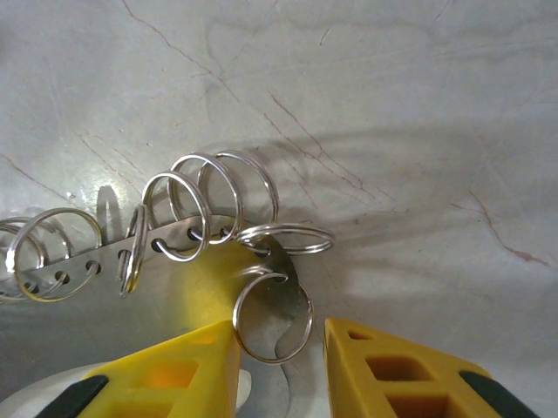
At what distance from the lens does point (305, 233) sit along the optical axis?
8.9 cm

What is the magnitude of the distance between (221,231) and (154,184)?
21 mm

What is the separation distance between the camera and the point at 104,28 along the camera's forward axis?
0.077 metres

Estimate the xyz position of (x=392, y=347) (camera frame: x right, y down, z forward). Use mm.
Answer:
(25, 30, 74)

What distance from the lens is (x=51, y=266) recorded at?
3.74 inches

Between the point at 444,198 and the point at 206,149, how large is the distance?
0.197ft

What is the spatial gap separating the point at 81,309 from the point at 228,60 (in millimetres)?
81

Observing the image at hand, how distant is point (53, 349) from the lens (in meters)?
0.104

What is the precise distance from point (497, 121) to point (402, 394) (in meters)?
0.063

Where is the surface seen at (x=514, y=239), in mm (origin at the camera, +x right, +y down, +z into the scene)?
(61, 7, 87)

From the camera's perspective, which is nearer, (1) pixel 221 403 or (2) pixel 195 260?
(1) pixel 221 403

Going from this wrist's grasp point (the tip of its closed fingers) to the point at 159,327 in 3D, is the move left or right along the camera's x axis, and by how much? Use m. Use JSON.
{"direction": "left", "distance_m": 0.035}

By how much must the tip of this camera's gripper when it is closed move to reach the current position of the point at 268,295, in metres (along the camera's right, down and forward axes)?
(-0.003, -0.012, 0.001)

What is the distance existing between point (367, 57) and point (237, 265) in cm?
6.0

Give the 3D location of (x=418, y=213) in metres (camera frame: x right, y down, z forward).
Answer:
(0.036, 0.001, 0.086)

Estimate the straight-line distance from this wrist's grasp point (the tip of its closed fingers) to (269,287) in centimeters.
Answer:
1.4

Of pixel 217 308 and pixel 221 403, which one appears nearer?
pixel 221 403

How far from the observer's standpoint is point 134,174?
0.087 metres

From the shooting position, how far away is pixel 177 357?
0.237ft

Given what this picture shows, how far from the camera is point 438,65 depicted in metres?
0.076

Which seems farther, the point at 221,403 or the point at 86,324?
the point at 86,324

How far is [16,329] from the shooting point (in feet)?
0.336

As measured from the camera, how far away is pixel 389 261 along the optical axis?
0.090m

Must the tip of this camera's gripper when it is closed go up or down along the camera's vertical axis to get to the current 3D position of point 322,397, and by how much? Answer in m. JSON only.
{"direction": "down", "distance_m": 0.022}

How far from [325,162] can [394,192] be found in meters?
0.019
